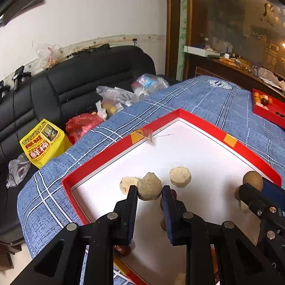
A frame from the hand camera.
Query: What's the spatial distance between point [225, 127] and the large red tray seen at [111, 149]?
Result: 10.2 inches
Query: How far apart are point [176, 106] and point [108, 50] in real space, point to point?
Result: 37.5 inches
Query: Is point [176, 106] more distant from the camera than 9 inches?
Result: yes
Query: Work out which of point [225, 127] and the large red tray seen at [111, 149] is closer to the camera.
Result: the large red tray seen at [111, 149]
